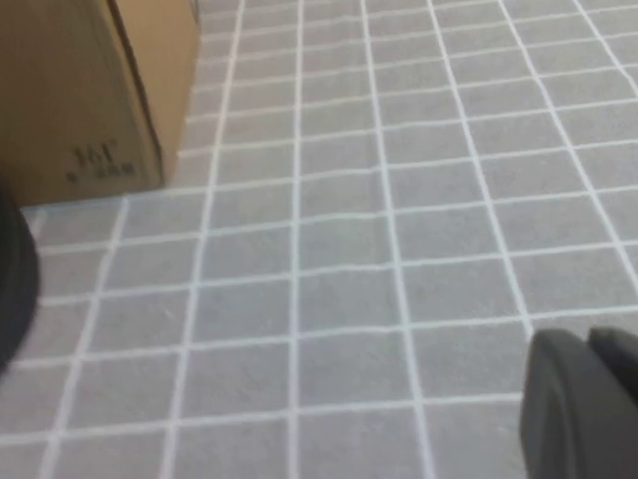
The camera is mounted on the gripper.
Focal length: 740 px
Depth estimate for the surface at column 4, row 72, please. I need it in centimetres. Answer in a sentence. Looking through the camera, the surface at column 4, row 72 is about 36.4 cm away.
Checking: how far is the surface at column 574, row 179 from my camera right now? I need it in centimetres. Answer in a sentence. In camera coordinates, the surface at column 574, row 179 has a depth of 37.8 cm.
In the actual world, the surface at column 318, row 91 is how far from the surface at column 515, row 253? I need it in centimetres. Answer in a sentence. Measured point to point, the surface at column 318, row 91 and the surface at column 515, row 253 are 19.4 cm apart.
